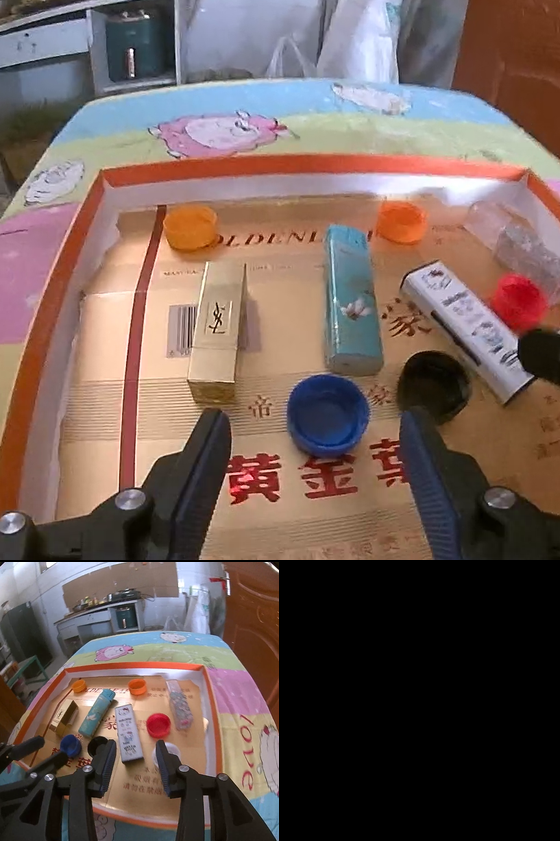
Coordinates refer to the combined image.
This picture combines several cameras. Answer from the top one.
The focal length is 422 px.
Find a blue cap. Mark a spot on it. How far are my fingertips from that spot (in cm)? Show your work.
Where the fingertips would meet: pixel (317, 418), depth ~ 13.1 cm
Blue cap: pixel (327, 412), depth ~ 15.4 cm
Forward = object depth - fingertip depth = 15.4 - 13.1 = 2.3 cm
Right of the fingertips ~ 0.4 cm
Down from the fingertips ~ 0.4 cm
Straight-line distance = sqrt(forward**2 + right**2 + down**2) = sqrt(2.3**2 + 0.4**2 + 0.4**2) = 2.4 cm
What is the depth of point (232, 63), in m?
1.68
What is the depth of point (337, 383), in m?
0.16
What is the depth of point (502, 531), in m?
0.07
